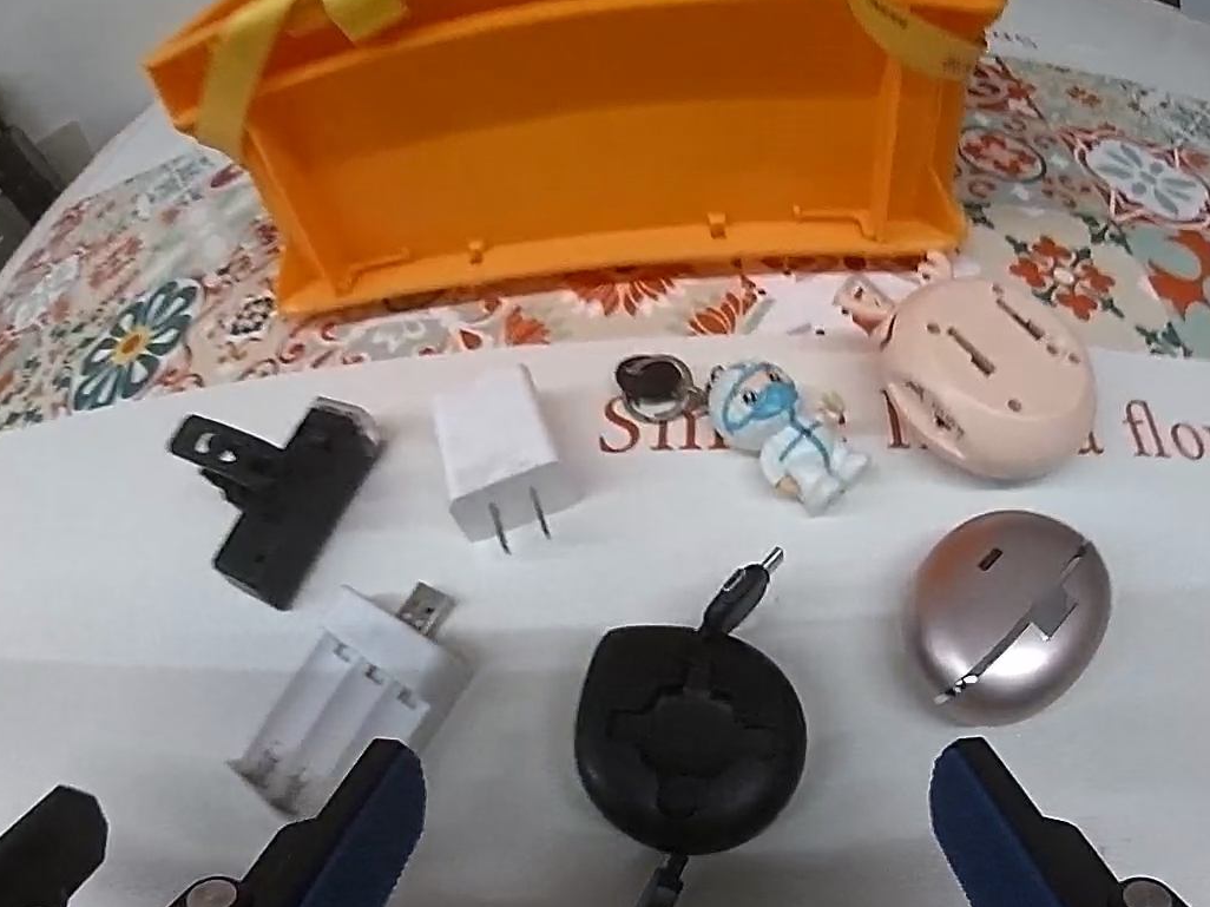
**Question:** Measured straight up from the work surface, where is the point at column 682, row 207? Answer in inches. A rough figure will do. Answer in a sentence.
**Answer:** The point at column 682, row 207 is 1 inch above the work surface.

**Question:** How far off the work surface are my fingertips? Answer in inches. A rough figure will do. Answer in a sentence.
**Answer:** To bring its tips level with the work surface, the hand must descend 2 inches.

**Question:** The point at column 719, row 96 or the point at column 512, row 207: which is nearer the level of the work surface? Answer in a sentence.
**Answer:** Of the point at column 719, row 96 and the point at column 512, row 207, the point at column 512, row 207 is lower.

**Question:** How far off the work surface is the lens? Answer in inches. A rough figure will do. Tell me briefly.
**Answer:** The lens's height over the work surface is 7 inches.

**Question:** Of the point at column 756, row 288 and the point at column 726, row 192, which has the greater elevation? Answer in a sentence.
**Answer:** The one that's higher is the point at column 726, row 192.

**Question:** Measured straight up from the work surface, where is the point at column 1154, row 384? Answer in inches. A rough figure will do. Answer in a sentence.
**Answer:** The point at column 1154, row 384 is 0 inches above the work surface.

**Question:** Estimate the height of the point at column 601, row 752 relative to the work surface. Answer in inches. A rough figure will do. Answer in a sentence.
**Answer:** The point at column 601, row 752 is 1 inch above the work surface.

